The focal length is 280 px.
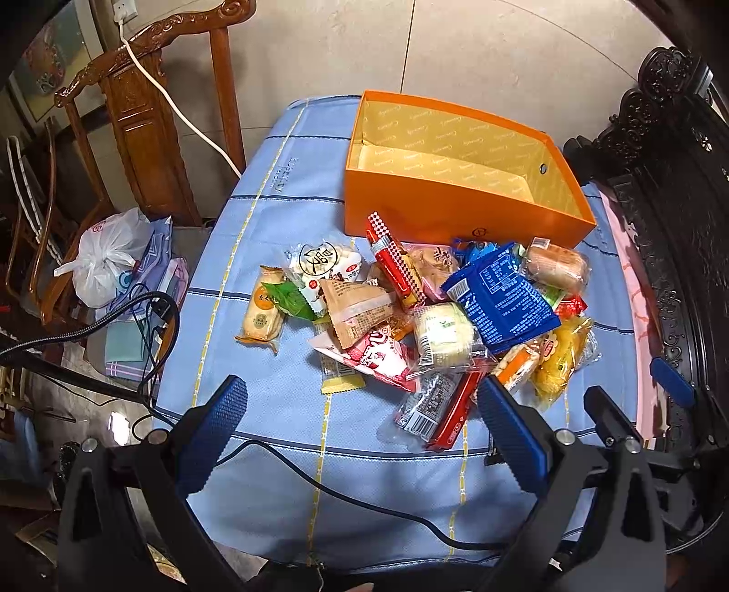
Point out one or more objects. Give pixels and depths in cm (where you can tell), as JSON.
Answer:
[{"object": "white plastic bag", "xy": [105, 259]}, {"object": "blue packet", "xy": [501, 296], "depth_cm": 23.7}, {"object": "blue striped cloth", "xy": [273, 255], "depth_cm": 35.3}, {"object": "empty orange box", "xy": [460, 214], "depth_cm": 30.4}, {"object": "black cable", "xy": [371, 507]}, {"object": "carved wooden chair", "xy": [146, 127]}]

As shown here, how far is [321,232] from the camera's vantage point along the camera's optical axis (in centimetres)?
37.1

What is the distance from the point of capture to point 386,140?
43.9 centimetres

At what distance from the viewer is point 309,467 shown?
0.26 m

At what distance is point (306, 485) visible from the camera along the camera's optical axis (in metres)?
0.25

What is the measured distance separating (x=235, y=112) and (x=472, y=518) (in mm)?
733

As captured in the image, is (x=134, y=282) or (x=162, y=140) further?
(x=134, y=282)

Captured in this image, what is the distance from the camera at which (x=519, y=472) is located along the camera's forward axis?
0.218 feet

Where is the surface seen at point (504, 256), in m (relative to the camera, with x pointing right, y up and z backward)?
(0.134, 0.041, -0.235)

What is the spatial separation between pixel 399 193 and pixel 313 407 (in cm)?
24.9

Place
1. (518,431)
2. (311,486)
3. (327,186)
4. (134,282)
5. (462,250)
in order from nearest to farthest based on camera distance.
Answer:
1. (518,431)
2. (311,486)
3. (462,250)
4. (327,186)
5. (134,282)

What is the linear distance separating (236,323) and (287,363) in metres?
0.08

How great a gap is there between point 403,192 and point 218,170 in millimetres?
706

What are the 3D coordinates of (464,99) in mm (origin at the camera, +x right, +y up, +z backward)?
(222, 436, -461)

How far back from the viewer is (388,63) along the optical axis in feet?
1.37

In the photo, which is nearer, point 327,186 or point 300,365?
point 300,365

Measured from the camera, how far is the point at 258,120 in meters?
0.57

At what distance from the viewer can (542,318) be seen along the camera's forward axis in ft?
0.76
